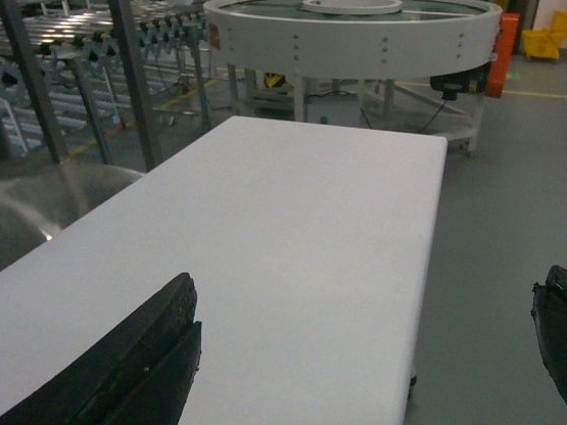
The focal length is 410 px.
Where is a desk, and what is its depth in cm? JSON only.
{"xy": [283, 238], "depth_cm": 54.4}
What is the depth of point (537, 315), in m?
0.101
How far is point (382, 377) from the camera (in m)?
0.360
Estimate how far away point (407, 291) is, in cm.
45.0
